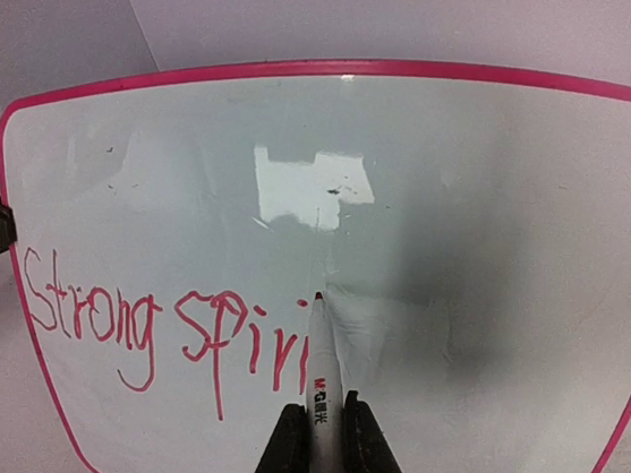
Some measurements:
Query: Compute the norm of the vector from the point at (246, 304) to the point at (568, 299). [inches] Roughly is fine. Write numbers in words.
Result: Five inches
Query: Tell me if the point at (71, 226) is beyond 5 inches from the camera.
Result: Yep
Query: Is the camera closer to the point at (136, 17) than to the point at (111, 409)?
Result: Nope
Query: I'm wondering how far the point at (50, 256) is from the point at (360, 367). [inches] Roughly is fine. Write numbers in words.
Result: Seven inches
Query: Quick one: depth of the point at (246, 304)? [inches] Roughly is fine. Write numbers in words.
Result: Seven inches
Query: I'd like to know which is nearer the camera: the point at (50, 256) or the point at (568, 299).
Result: The point at (568, 299)
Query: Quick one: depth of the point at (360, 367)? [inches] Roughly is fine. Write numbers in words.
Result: Six inches
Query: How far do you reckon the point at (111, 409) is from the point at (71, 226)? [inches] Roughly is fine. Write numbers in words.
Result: Five inches
